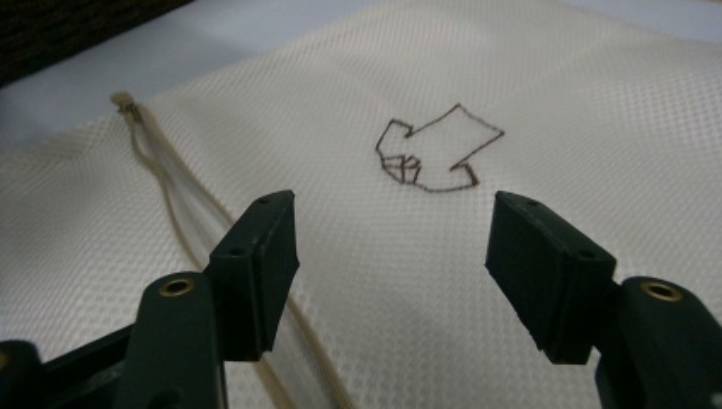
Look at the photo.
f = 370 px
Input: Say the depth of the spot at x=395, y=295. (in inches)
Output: 6 inches
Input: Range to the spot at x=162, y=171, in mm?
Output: 187 millimeters
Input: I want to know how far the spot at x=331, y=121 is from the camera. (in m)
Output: 0.21 meters
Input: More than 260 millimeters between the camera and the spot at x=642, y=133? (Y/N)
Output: N
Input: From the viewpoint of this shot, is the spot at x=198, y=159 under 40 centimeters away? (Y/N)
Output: Y
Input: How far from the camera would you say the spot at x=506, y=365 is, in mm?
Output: 123 millimeters
